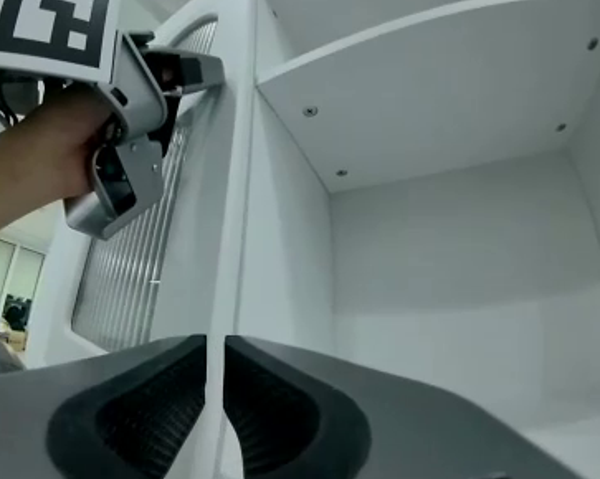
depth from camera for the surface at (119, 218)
4.9in
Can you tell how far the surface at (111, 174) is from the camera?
4.7in
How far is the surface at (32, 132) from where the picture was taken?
3.0in
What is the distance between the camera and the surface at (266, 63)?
9.8in
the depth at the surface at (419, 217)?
14.1in
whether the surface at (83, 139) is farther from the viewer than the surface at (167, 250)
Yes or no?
No
